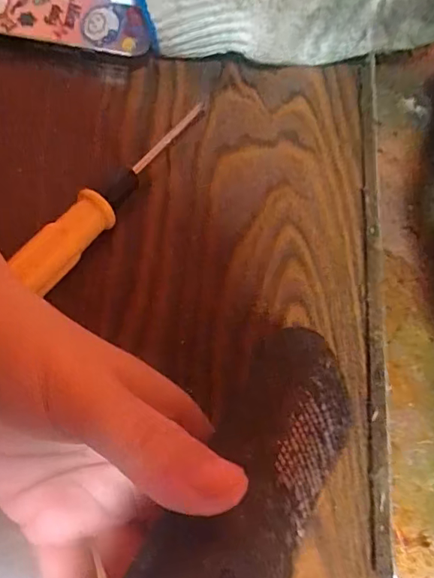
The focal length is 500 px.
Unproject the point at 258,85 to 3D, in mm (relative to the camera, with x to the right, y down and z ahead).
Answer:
(18, -105, 289)

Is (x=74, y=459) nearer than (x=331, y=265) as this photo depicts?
Yes

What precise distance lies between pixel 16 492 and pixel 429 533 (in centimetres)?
16.3

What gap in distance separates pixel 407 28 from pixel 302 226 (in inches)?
4.23

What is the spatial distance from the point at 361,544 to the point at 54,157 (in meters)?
0.254

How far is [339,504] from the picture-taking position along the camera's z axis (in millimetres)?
209

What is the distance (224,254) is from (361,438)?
102 mm

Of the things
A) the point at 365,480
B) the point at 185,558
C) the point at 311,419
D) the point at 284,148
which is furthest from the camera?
the point at 284,148

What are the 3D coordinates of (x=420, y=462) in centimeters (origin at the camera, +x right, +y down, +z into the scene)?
(8.2, 7.4, 22.0)

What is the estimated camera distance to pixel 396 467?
21.6 cm

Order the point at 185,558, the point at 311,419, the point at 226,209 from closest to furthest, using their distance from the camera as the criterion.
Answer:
the point at 185,558 < the point at 311,419 < the point at 226,209

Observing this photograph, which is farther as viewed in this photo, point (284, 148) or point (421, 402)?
point (284, 148)

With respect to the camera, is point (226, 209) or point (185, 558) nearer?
point (185, 558)

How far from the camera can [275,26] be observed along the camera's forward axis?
26.8 centimetres

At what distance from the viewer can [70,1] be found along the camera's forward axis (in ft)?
0.879

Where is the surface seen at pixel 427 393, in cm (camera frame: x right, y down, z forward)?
(8.8, 4.8, 23.3)

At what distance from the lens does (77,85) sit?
269 millimetres

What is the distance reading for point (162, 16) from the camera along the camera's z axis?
0.262 metres

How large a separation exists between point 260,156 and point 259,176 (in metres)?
0.013

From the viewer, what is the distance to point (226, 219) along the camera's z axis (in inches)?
9.81

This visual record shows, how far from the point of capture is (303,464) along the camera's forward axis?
141 millimetres

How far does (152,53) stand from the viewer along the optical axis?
27.3 centimetres

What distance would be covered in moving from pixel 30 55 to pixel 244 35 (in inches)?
4.28
